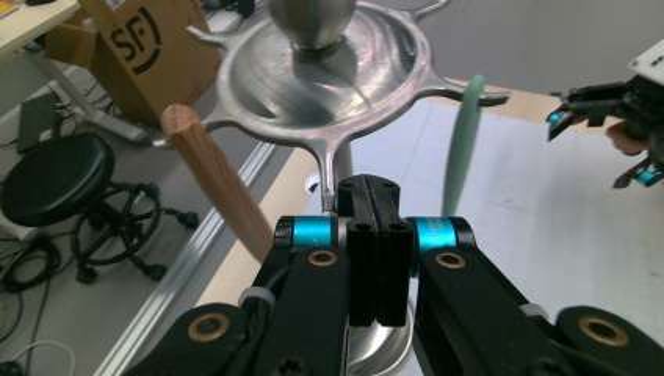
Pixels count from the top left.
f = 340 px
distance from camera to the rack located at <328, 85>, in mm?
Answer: 120 millimeters.
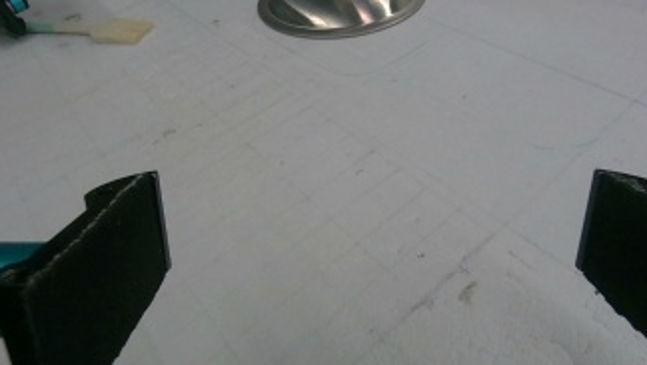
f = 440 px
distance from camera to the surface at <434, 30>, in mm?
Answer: 318 millimeters.
